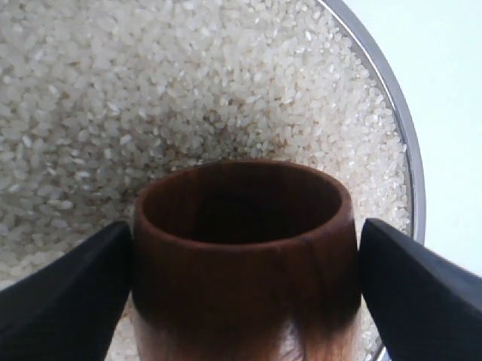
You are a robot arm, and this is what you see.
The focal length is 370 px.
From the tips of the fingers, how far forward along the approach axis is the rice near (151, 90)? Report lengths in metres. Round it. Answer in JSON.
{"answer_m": 0.03}
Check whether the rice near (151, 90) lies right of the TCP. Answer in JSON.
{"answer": false}
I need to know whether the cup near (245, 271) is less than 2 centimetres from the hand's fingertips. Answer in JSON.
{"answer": false}
